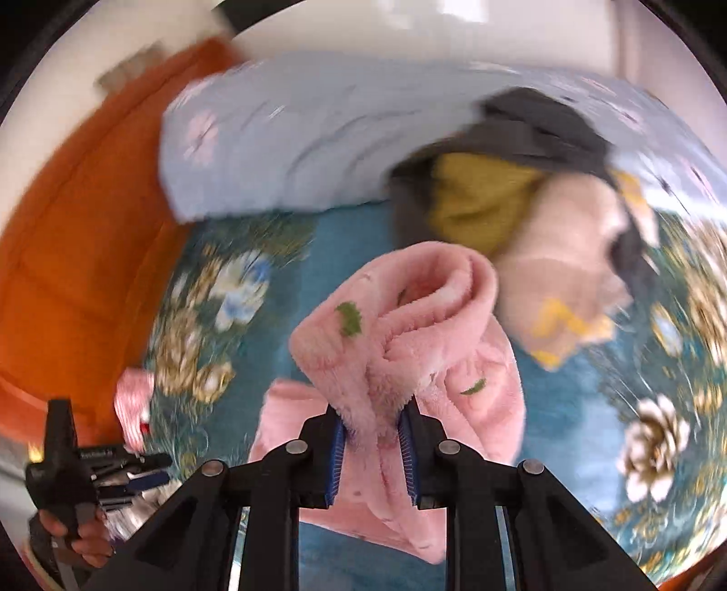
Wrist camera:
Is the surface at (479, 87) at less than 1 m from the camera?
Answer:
yes
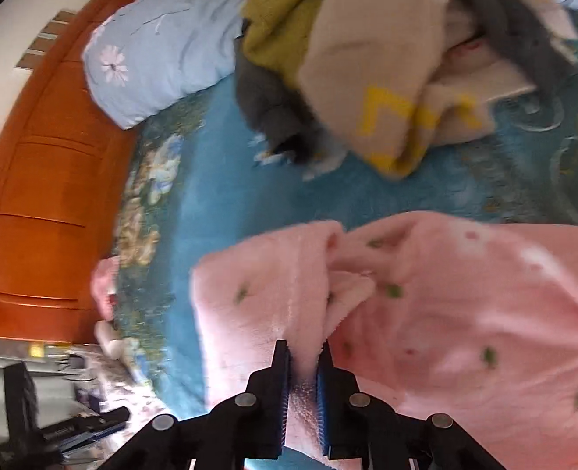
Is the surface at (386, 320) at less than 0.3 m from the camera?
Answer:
yes
